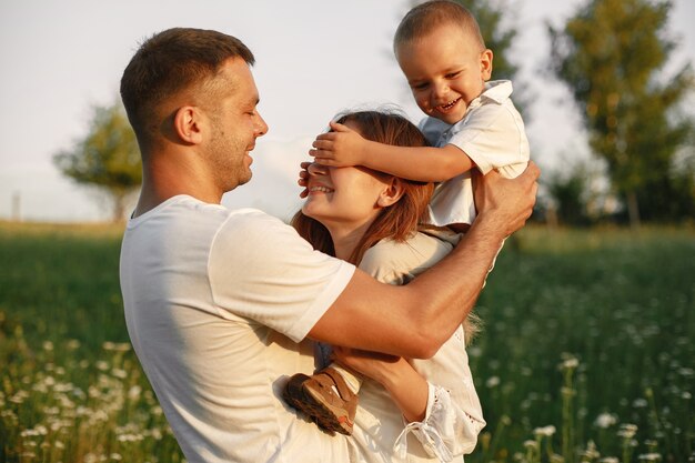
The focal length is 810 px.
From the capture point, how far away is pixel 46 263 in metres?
14.0

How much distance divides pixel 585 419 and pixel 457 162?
3668mm

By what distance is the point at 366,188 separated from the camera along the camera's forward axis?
110 inches

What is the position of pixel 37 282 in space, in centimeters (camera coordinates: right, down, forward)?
(-446, 73, 1159)

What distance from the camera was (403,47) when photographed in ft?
10.5

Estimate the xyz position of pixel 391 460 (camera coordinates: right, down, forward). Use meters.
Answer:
(0.14, 0.73, 2.57)

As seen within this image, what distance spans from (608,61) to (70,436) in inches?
1273

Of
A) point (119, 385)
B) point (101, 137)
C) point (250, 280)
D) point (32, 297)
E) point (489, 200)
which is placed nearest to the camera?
point (250, 280)

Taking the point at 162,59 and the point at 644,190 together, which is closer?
the point at 162,59

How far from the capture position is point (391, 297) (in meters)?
2.33

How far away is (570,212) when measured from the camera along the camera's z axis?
3397cm

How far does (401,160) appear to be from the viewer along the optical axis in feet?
8.88

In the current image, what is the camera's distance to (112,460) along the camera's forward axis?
174 inches

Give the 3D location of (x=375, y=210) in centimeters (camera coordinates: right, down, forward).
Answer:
(10, -7, 281)

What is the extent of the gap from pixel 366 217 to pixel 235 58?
0.70 metres

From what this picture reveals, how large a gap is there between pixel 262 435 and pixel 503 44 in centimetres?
2559

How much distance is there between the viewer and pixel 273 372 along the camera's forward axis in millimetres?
2455

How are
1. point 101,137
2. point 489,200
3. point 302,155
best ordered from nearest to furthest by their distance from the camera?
point 489,200
point 302,155
point 101,137

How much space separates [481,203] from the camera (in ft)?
9.21

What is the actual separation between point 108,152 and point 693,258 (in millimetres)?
40440

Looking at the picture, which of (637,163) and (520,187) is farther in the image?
(637,163)

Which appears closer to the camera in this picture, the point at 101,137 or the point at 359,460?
the point at 359,460

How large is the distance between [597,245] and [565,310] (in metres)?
8.70
